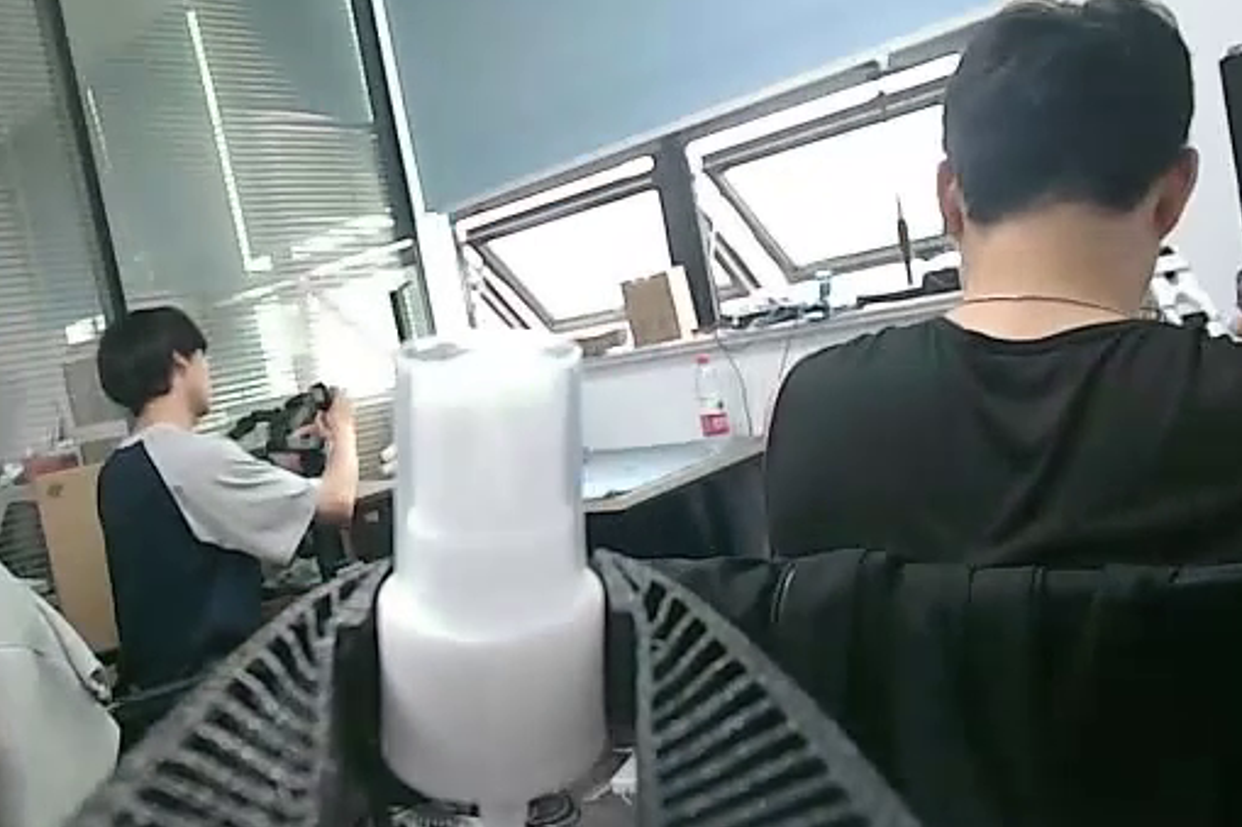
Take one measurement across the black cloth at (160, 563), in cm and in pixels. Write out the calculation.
Actual span: about 23.7 cm
Opposite edges: (111, 570), (242, 553)
Apparent span = sqrt((242 - 111)^2 + (570 - 553)^2) = 132 px
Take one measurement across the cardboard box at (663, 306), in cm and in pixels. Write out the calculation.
Actual span: about 17.7 cm
Opposite edges: (628, 315), (690, 300)
Apparent span = sqrt((690 - 628)^2 + (315 - 300)^2) = 64 px
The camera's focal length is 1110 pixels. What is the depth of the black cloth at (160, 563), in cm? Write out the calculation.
Distance from the camera = focal length * actual span / apparent span = 1110 * 23.7 / 132 = 199.3 cm
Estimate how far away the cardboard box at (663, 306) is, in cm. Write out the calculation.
Distance from the camera = focal length * actual span / apparent span = 1110 * 17.7 / 64 = 307.0 cm
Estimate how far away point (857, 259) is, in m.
2.855
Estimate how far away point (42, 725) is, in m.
1.552
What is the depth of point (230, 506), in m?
2.017
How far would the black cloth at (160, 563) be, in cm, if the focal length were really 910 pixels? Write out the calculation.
Distance from the camera = focal length * actual span / apparent span = 910 * 23.7 / 132 = 163.4 cm
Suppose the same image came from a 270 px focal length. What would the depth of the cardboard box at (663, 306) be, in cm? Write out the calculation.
Distance from the camera = focal length * actual span / apparent span = 270 * 17.7 / 64 = 74.7 cm
